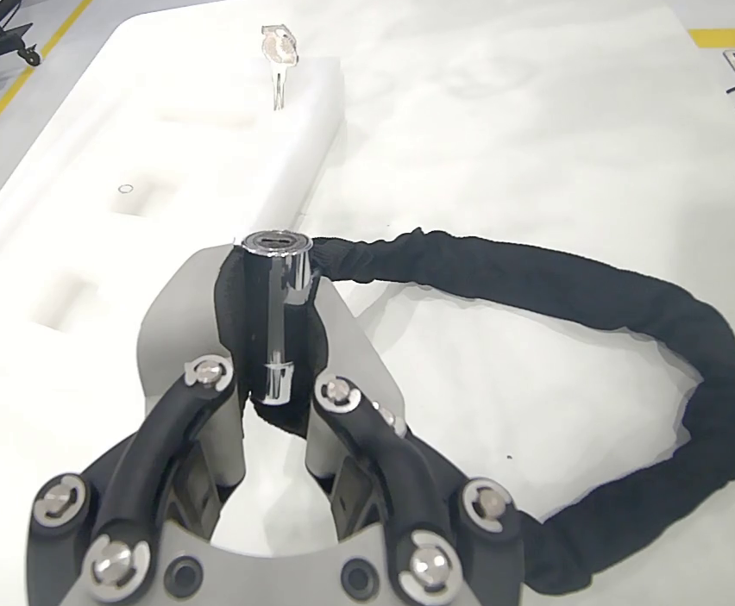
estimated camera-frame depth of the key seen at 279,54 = 276 millimetres.
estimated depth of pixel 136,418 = 177 millimetres.
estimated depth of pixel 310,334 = 107 millimetres.
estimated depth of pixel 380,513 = 69 millimetres.
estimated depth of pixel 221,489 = 87 millimetres.
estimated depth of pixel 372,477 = 72 millimetres.
